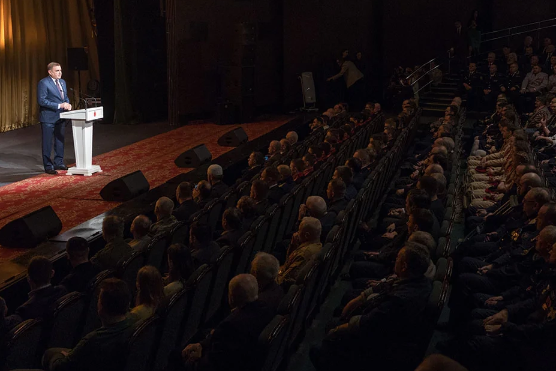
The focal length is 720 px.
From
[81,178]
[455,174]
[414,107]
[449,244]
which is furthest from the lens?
[414,107]

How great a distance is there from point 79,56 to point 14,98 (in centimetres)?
118

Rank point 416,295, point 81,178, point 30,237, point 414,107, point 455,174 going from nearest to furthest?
point 416,295
point 30,237
point 455,174
point 81,178
point 414,107

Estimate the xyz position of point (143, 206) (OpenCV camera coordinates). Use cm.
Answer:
(-112, 17, 604)

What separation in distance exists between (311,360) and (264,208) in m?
1.73

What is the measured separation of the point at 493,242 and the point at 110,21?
8.53 meters

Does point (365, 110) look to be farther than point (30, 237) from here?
Yes

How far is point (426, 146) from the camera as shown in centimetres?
783

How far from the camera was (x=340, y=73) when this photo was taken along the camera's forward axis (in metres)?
13.5

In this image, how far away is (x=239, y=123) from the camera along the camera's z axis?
11.9 m

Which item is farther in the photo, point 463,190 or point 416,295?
point 463,190

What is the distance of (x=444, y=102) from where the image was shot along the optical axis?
13.2m

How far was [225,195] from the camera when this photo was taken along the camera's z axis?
17.8 feet

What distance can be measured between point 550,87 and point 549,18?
4286 millimetres

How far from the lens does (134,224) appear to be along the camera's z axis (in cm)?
447

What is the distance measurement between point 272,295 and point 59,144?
5.37 metres

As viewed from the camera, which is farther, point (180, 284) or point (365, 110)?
point (365, 110)

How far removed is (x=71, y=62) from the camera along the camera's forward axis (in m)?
11.3

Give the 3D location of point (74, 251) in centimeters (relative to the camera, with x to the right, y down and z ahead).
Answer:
(-104, 33, 379)

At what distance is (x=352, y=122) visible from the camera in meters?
9.39

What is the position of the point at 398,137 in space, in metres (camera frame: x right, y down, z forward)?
(1.26, -0.51, 7.43)

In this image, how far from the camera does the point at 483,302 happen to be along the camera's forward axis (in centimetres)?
373

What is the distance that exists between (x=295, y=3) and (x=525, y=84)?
14.6 ft
